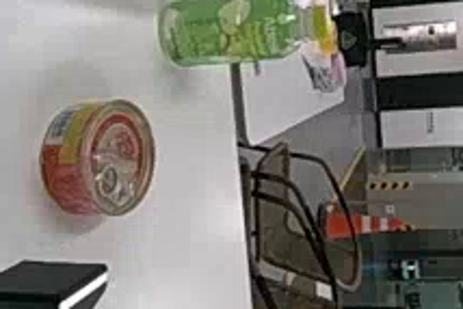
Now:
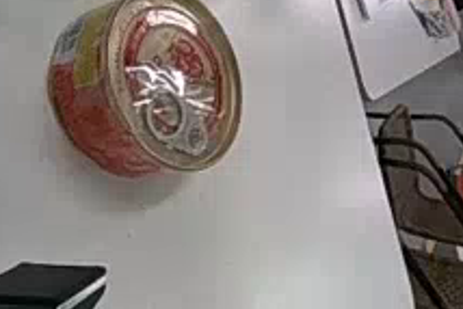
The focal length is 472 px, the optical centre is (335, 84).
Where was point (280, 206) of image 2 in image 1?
[163, 237]
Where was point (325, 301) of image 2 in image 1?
[183, 308]
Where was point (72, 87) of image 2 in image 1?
[57, 161]
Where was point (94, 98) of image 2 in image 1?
[71, 170]
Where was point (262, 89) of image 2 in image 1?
[165, 152]
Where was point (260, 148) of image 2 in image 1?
[156, 195]
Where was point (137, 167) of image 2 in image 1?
[86, 211]
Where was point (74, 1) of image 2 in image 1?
[60, 102]
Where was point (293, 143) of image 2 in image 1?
[179, 192]
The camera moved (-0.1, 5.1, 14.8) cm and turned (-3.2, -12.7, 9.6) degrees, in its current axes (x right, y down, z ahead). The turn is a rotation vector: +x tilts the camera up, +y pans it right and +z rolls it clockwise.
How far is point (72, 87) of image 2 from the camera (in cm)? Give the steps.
Match in image 1: (57, 161)
Lens distortion: small
Corrected for the turn = (57, 161) rotated by (3.2, 12.7, -9.6) degrees = (197, 161)
Disparity in x = 197 - 72 = 125 px
Pixels from centre = 197 - 335 = -138 px
Depth = (focal length · move right - pixels from centre · move ahead) / disparity = (472 · (-0.1) - (-138) · 14.8) / 125 = (-47.2 - (-2042.4)) / 125 = 1995.2 / 125 = 16.0 cm
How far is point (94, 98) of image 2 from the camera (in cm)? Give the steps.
Match in image 1: (71, 170)
Lens distortion: small
Corrected for the turn = (71, 170) rotated by (3.2, 12.7, -9.6) degrees = (210, 167)
Disparity in x = 210 - 94 = 116 px
Pixels from centre = 210 - 335 = -125 px
Depth = (focal length · move right - pixels from centre · move ahead) / disparity = (472 · (-0.1) - (-125) · 14.8) / 116 = (-47.2 - (-1850)) / 116 = 1802.8 / 116 = 15.5 cm
